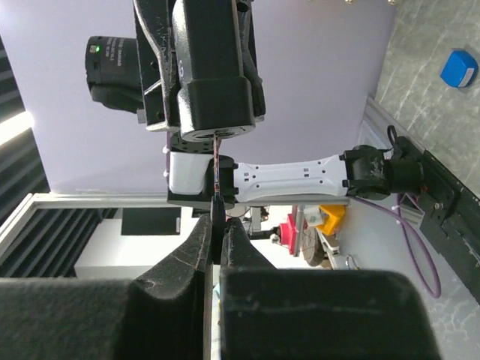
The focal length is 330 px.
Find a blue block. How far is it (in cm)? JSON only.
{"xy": [457, 74], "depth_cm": 46.8}
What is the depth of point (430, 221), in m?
0.56
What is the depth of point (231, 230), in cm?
11.4
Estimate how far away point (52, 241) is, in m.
3.17
